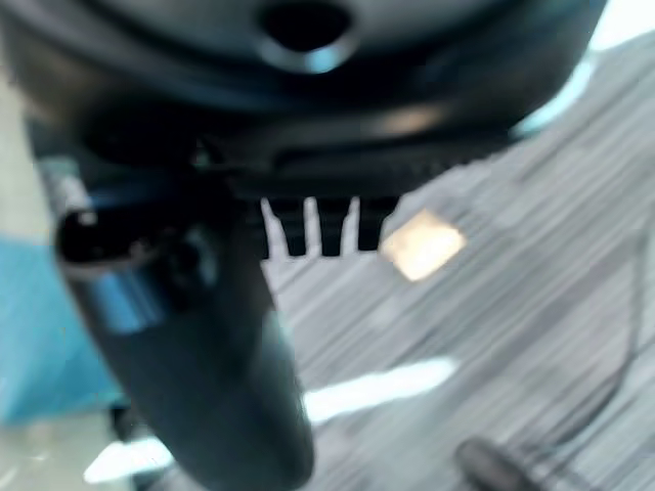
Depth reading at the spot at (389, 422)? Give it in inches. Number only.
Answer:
22.6
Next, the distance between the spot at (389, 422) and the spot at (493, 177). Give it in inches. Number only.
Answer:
20.8
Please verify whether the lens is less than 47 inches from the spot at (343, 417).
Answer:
Yes.
